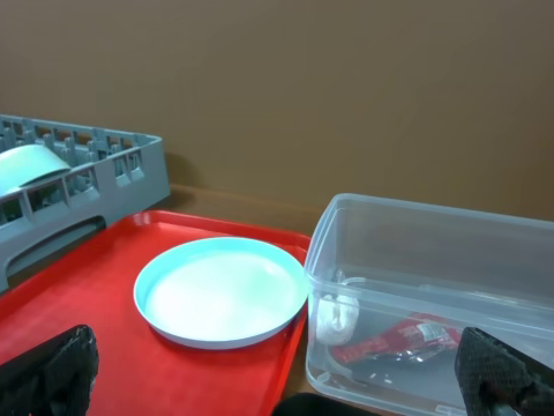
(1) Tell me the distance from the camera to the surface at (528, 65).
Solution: Approximately 47.2 cm.
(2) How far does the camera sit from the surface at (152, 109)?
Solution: Approximately 67.3 cm.
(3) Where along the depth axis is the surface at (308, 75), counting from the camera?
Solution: Approximately 56.4 cm.
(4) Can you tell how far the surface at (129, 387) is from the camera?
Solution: Approximately 29.9 cm.
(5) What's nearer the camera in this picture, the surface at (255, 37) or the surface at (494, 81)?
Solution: The surface at (494, 81).
